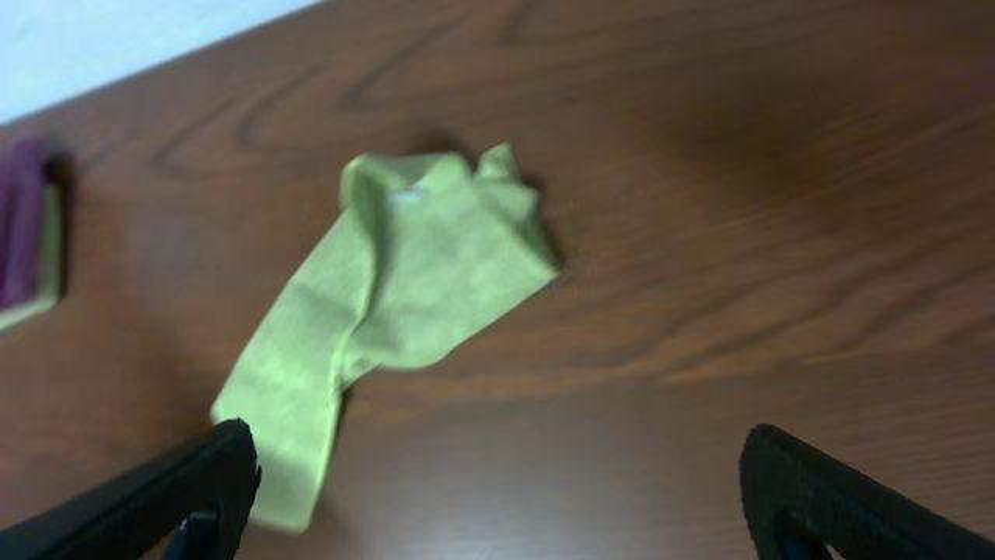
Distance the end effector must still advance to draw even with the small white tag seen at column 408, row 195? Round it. 26cm
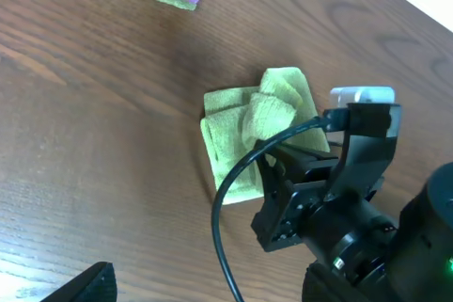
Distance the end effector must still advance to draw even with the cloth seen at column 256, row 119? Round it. 22cm
